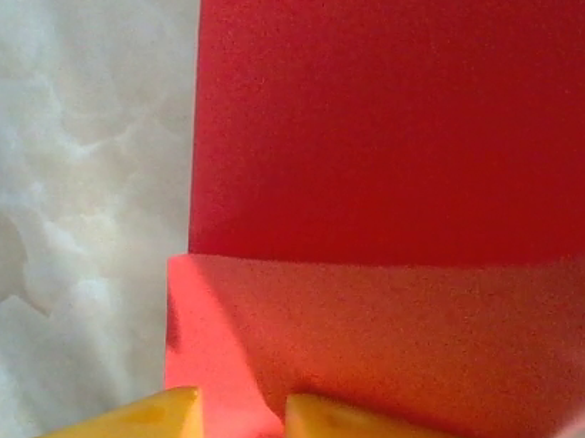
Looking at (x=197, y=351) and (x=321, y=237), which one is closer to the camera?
(x=321, y=237)

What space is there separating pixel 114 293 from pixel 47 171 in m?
0.03

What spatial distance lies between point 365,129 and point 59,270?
0.09 meters

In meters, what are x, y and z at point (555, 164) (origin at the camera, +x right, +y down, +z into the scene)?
(0.027, -0.006, 0.058)

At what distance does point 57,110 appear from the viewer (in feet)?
0.36

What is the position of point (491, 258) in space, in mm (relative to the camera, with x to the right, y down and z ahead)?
(22, 4, 63)

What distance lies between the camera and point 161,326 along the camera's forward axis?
0.11m

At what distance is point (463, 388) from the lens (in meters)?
0.07

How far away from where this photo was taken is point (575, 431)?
66 millimetres

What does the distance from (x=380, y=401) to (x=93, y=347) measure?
7.8cm

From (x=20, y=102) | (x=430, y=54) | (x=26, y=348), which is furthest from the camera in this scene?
(x=26, y=348)

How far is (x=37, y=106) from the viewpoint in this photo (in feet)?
0.37

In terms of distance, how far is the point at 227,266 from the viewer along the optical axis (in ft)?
0.28

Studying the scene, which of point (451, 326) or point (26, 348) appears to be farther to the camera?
point (26, 348)

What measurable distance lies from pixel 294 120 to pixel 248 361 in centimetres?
4.0

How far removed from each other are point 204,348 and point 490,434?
46 millimetres

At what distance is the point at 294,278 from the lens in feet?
0.26

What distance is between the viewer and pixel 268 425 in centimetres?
9.1

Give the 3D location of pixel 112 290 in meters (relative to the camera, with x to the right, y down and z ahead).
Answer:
(-0.038, 0.015, 0.117)

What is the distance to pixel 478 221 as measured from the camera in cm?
6.3

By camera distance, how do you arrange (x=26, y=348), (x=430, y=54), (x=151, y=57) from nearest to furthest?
(x=430, y=54) < (x=151, y=57) < (x=26, y=348)
